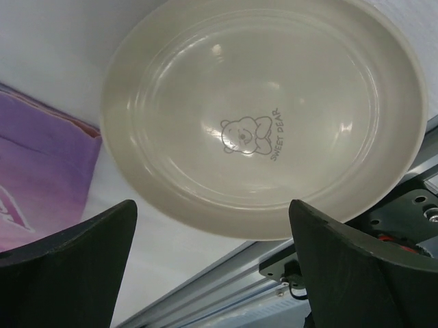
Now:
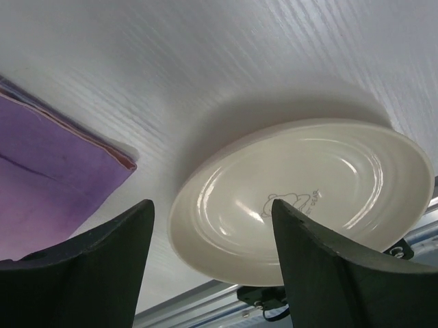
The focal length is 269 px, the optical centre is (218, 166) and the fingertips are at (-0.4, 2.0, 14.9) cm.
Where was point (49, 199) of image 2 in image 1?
[56, 174]
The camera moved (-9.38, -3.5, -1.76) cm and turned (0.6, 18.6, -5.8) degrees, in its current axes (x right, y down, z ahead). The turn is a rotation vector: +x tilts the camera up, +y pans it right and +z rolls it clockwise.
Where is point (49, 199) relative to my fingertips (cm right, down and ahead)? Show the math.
In image 1: (56, 174)
Lens distortion: small
Corrected for the turn = (56, 174) rotated by (-0.6, -18.6, 5.8) degrees = (-99, 153)
Disparity in x = -99 − 49 = -148 px
Pixels from centre = -99 − 218 = -317 px
Depth = (focal length × move right − pixels from centre × move ahead) ÷ disparity = (269 × (-9.38) − (-317) × (-1.76)) ÷ (-148) = (-2523.22 − 557.92) ÷ (-148) = -3081.14 ÷ (-148) = 20.8 cm
Right of the camera ≈ -13.3 cm
Down from the camera ≈ 2.6 cm
From the fingertips = (right, down, depth) − fingertips = (-13.3, 2.6, 20.8) − (-0.4, 2.0, 14.9) = (-12.9, 0.6, 5.9) cm
If I closed now, would that point be between the fingertips? no
